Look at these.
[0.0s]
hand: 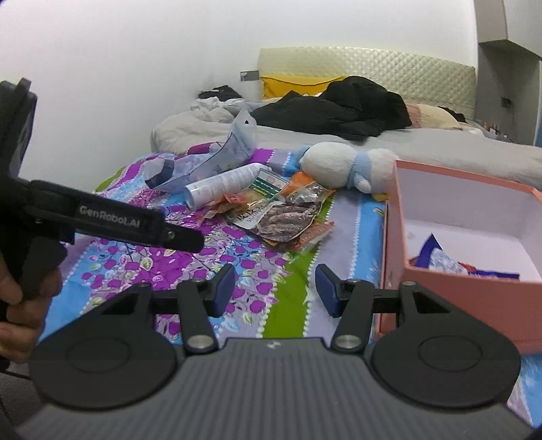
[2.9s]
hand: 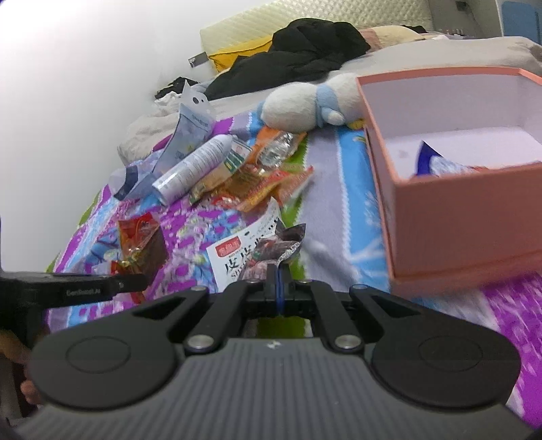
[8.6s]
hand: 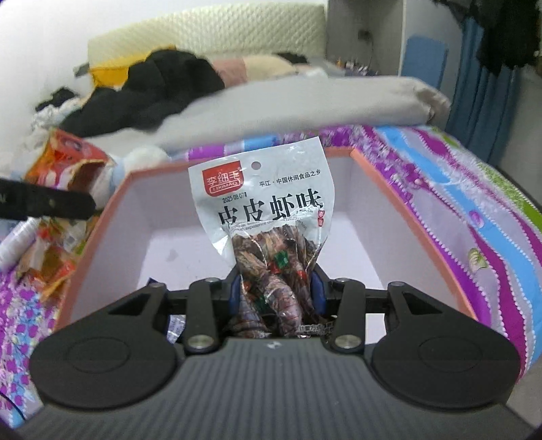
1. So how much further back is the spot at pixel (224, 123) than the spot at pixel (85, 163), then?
43.7 centimeters.
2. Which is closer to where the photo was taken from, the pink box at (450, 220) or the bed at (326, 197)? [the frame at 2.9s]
The pink box.
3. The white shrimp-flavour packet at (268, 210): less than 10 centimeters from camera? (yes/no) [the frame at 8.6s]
No.
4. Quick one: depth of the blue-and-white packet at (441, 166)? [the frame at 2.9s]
21.2 centimeters.
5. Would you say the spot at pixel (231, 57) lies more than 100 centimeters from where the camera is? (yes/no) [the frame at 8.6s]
Yes.
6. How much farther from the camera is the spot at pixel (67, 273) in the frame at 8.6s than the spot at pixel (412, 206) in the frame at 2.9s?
16.1 centimeters.
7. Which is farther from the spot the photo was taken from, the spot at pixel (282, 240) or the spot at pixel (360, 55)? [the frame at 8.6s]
The spot at pixel (360, 55).
